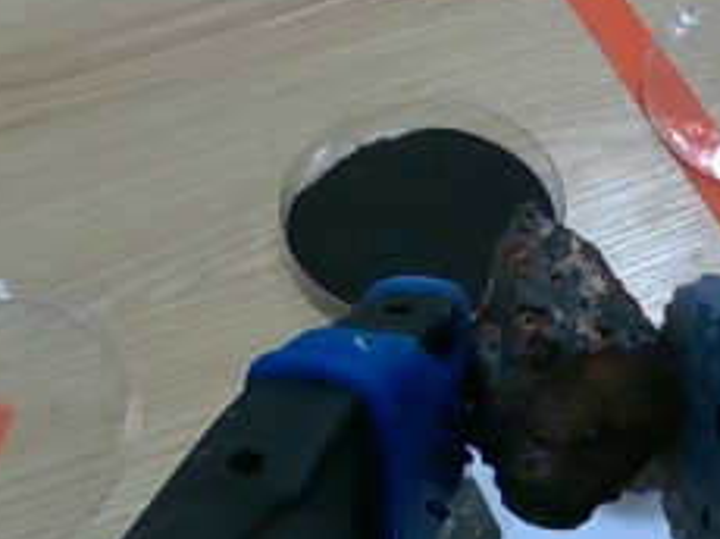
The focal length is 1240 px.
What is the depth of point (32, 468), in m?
0.340
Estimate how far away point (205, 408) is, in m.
0.353
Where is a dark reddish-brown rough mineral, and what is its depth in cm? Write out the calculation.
Position in the image: (549, 361)
Opposite edges: (476, 403), (647, 318)
Size in pixels = sqrt((647 - 476)^2 + (403 - 318)^2) = 191 px
Real size ≈ 2.3 cm
Depth = focal length * real size / size in pixels = 1240 * 2.3 / 191 = 14.9 cm
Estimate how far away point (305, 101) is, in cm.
41.8
